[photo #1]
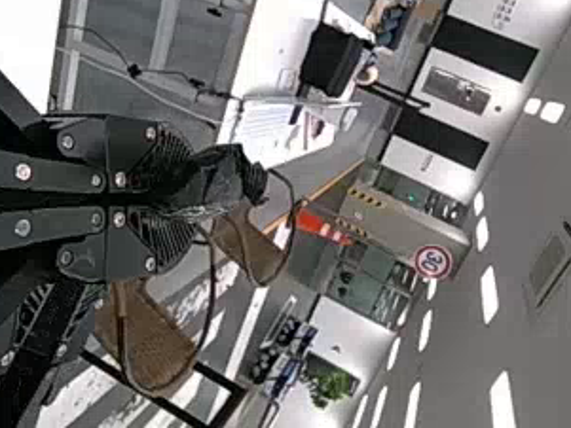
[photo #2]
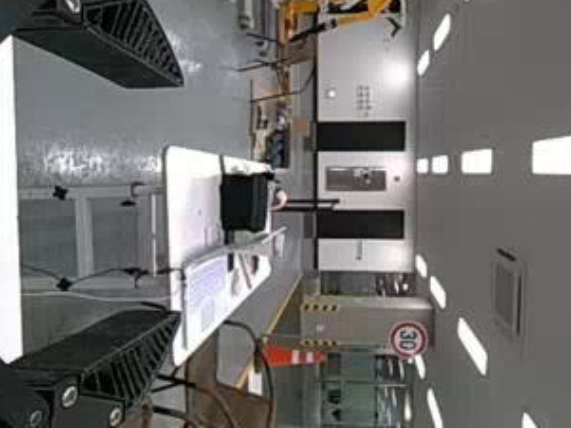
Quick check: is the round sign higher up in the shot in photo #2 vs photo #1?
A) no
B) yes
A) no
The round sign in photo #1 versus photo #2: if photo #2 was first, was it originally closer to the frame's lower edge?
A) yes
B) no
A) yes
